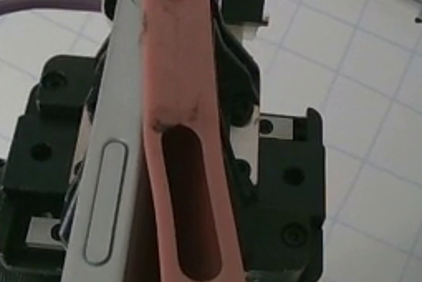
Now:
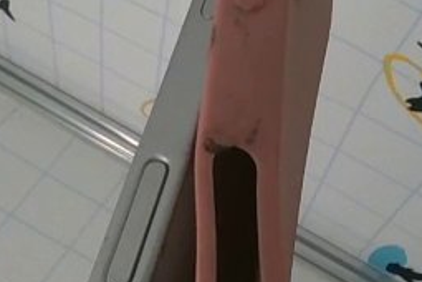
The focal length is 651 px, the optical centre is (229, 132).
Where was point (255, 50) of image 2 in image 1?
moved
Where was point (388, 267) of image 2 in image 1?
out of view
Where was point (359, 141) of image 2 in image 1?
out of view
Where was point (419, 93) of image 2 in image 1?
out of view
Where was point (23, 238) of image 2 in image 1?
out of view
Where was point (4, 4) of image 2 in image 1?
out of view
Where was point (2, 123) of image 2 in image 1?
out of view
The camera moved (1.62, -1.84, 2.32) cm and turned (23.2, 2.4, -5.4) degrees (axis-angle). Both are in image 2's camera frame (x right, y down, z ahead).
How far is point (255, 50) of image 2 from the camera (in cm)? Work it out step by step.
Same point in image 1: it moved, so can't triangulate
Depth ≈ 8.8 cm
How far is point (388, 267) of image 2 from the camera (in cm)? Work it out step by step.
Same point in image 1: out of view, so can't triangulate
Depth ≈ 83.8 cm
